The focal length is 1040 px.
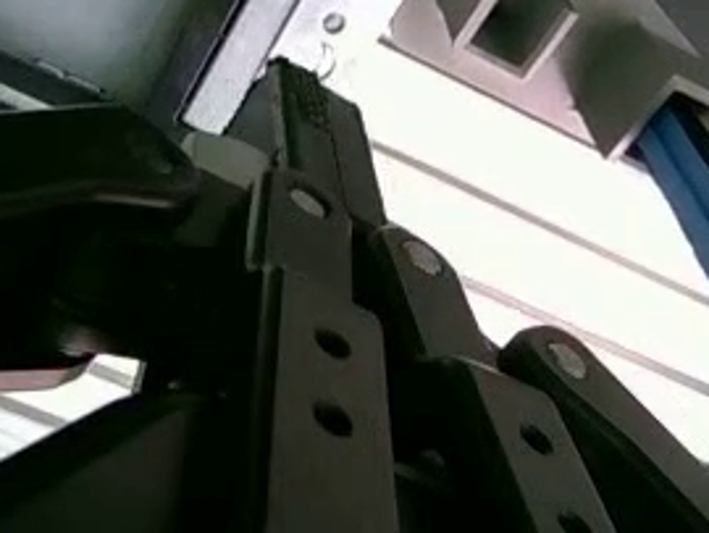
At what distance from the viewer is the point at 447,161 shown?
1.358 feet

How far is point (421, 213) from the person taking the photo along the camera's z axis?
42.7 centimetres

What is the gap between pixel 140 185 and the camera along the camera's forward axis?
111mm

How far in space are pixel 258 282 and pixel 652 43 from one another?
0.981ft

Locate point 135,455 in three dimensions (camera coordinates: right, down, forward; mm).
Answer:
(-17, 15, 81)

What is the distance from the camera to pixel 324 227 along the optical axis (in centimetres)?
11.9

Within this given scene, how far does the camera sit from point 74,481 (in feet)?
0.247

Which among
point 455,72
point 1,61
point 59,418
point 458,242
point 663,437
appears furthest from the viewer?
point 59,418

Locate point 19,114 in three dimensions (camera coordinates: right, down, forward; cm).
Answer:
(-3.6, -1.6, 10.7)

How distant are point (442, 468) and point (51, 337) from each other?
41 millimetres

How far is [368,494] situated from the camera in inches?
3.13

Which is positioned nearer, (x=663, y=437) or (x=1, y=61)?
(x=663, y=437)

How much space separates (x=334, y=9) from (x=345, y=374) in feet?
0.384

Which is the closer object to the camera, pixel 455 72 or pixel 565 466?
pixel 565 466

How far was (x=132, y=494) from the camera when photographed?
7.7cm

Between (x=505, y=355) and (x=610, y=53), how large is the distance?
28.3cm

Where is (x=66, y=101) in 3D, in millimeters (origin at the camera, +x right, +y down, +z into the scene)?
(-59, -34, 208)

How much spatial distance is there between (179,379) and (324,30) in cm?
10.7

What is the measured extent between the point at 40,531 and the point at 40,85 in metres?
0.154

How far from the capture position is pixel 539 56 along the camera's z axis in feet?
1.111

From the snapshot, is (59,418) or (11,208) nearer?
(11,208)

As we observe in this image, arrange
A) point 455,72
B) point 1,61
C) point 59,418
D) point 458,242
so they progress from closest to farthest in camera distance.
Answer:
point 1,61 < point 455,72 < point 458,242 < point 59,418

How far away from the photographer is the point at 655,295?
46.0cm
